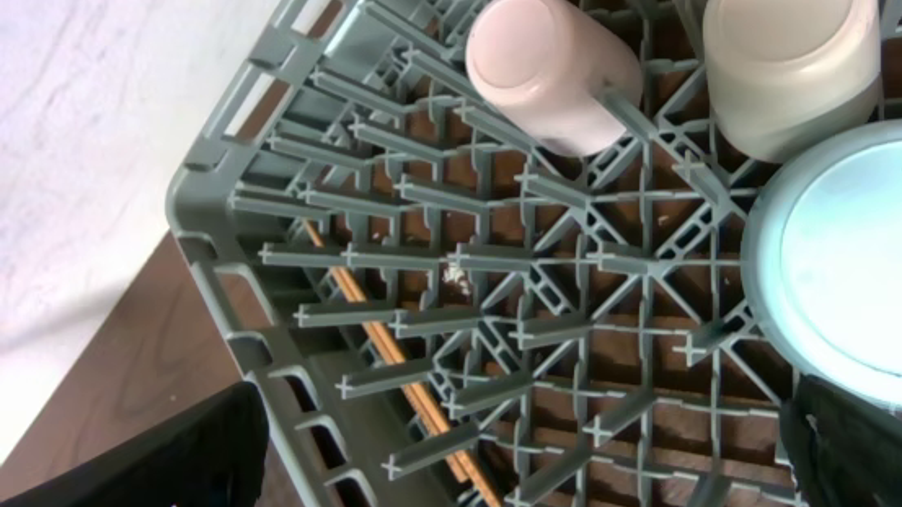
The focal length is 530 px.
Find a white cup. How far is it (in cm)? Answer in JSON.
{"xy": [545, 57], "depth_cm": 23.6}
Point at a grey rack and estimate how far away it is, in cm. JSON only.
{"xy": [371, 123], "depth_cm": 36.4}
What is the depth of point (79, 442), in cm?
60.8
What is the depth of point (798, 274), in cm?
19.2
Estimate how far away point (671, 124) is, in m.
0.302
